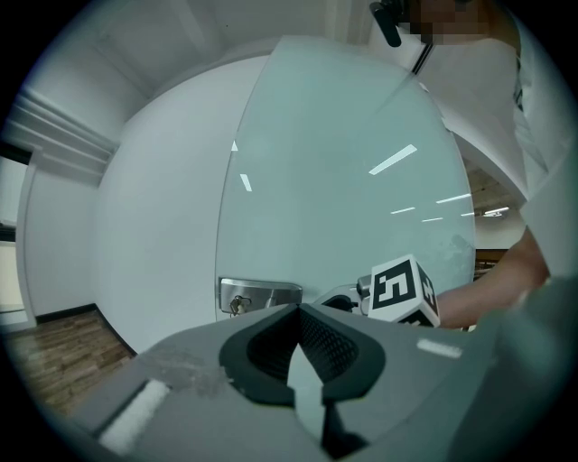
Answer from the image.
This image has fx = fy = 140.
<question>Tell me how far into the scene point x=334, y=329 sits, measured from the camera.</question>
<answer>60 mm</answer>
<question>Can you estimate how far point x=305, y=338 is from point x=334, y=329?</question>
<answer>40 mm</answer>
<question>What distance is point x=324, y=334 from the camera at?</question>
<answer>67 mm</answer>
